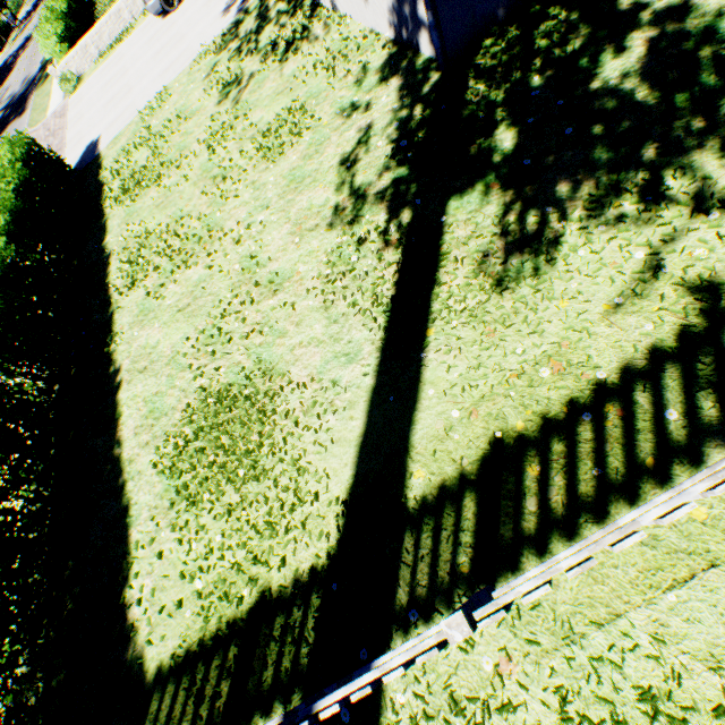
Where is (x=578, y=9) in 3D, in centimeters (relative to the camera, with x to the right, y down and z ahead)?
(311, -509, 523)

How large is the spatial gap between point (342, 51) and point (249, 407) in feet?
26.0

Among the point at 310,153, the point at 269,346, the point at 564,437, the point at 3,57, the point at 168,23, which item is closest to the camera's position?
the point at 564,437

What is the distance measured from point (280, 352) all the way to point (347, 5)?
8.21 m

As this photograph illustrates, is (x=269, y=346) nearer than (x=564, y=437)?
No

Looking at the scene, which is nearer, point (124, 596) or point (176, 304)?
point (124, 596)

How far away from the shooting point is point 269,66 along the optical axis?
9.16 metres

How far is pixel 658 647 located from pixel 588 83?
237 inches

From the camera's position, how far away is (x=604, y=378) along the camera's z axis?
3.31 m

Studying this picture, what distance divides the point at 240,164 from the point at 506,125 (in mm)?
5592

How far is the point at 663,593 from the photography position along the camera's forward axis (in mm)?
2641

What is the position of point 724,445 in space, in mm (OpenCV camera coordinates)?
(2791, 642, 2795)

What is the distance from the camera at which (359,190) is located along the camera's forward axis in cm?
584

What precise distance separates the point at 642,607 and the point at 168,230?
9.65 metres

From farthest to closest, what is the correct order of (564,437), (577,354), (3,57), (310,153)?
(3,57)
(310,153)
(577,354)
(564,437)

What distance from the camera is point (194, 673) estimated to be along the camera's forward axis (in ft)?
13.1

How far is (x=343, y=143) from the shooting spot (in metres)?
6.53

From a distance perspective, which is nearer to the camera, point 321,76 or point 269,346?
point 269,346

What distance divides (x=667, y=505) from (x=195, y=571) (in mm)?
4798

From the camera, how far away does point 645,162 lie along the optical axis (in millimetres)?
3928

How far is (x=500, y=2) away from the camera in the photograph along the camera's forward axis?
5.65m

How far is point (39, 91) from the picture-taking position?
76.4ft

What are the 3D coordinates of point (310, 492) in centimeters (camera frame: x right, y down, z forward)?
(-59, 150, 418)
